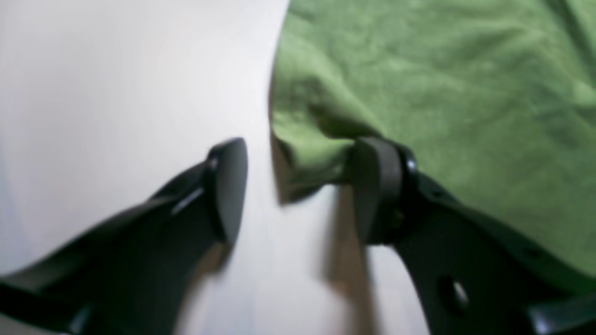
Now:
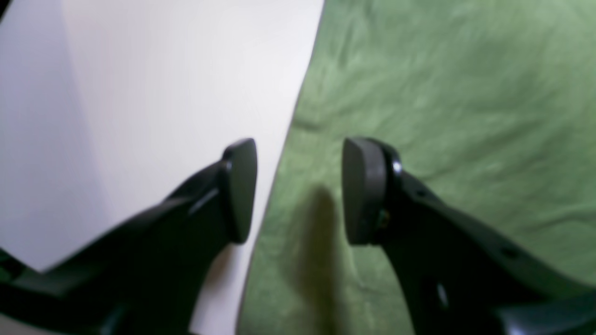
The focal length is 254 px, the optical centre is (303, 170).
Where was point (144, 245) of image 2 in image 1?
on the gripper
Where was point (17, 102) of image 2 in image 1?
out of view
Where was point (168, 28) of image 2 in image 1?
out of view
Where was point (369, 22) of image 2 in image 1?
out of view
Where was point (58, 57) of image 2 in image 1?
out of view
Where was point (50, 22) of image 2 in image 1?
out of view
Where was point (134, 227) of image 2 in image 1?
on the gripper
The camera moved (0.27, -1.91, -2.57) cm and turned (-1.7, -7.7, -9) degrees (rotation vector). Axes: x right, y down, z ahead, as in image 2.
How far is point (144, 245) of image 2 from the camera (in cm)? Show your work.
In image 1: it moves with the camera, so can't triangulate
Depth: about 5.4 cm
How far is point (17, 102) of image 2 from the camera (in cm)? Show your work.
In image 1: out of view, so can't triangulate
Depth: about 14.9 cm
